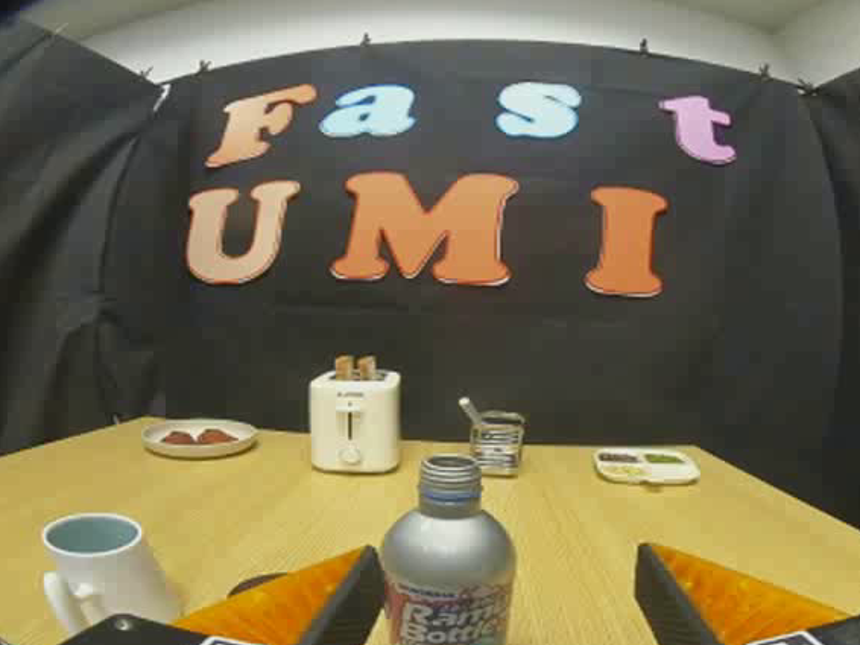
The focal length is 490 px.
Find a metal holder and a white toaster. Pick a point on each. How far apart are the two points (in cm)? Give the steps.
Metal holder: at (499, 440), depth ≈ 68.8 cm
White toaster: at (356, 420), depth ≈ 66.8 cm
Gap across the image ≈ 20.4 cm
Depth gap = 68.8 - 66.8 = 2.0 cm
Distance = √(gap across the image² + depth gap²) = √(20.4² + 2.0²) = 20.5 cm
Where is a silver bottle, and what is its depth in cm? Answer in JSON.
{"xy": [447, 580], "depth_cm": 20.3}
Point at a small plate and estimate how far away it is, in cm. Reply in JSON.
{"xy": [198, 437], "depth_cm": 73.1}
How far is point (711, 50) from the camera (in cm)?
90.9
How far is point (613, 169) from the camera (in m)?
0.895
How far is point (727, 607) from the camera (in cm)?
9.8
